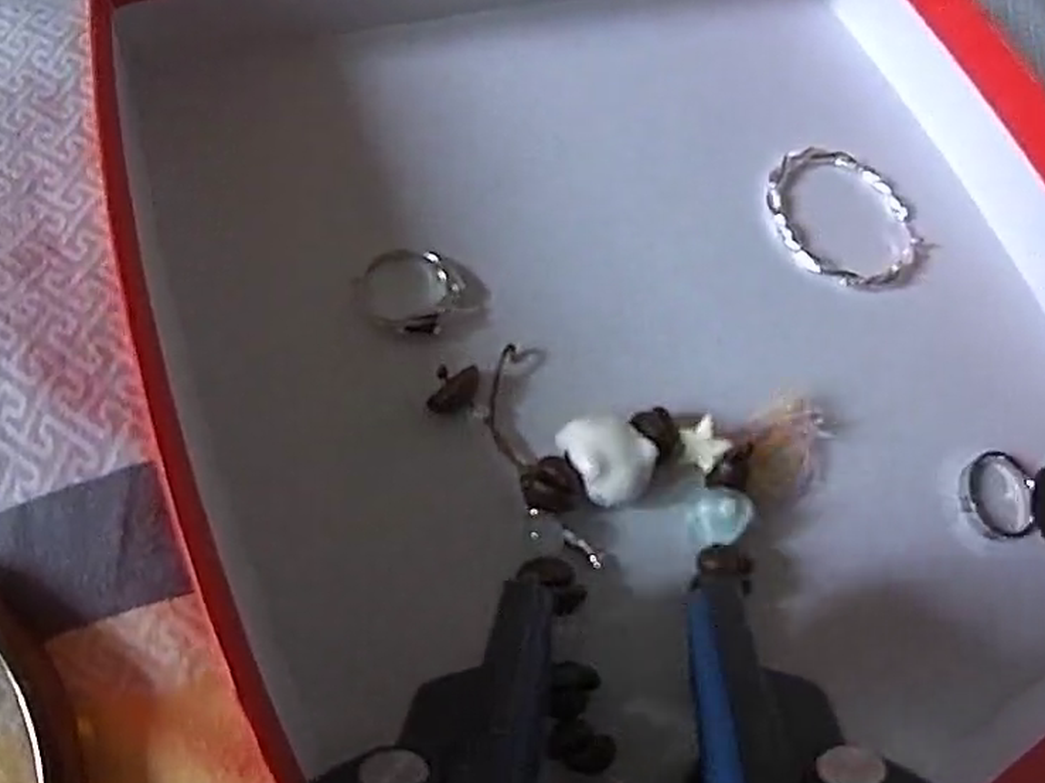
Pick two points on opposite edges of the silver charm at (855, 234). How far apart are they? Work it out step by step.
Physical size: about 4.1 cm
Endpoints: (780, 160), (901, 280)
Size in pixels = sqrt((901 - 780)^2 + (280 - 160)^2) = 170 px
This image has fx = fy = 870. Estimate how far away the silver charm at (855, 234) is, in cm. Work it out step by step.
Distance from the camera = focal length * physical size / size in pixels = 870 * 4.1 / 170 = 21.0 cm
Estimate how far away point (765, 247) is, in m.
0.19
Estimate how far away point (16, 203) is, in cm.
14.3
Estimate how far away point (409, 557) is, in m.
0.14
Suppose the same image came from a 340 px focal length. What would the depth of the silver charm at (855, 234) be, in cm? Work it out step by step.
Distance from the camera = focal length * physical size / size in pixels = 340 * 4.1 / 170 = 8.2 cm
